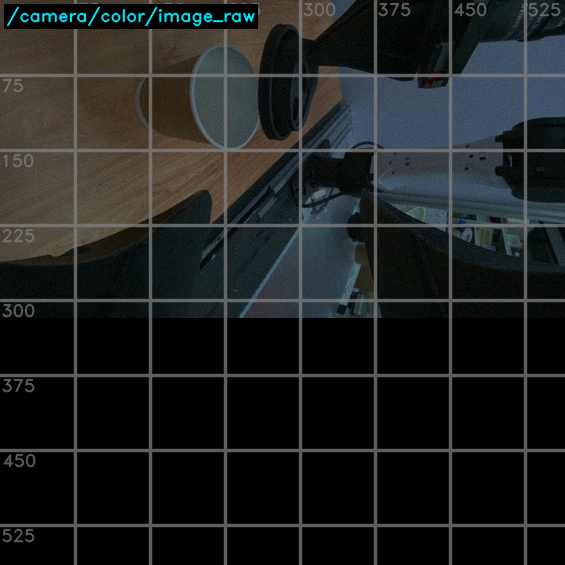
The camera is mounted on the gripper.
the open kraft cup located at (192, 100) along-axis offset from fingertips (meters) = 0.09
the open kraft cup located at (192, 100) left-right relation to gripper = left
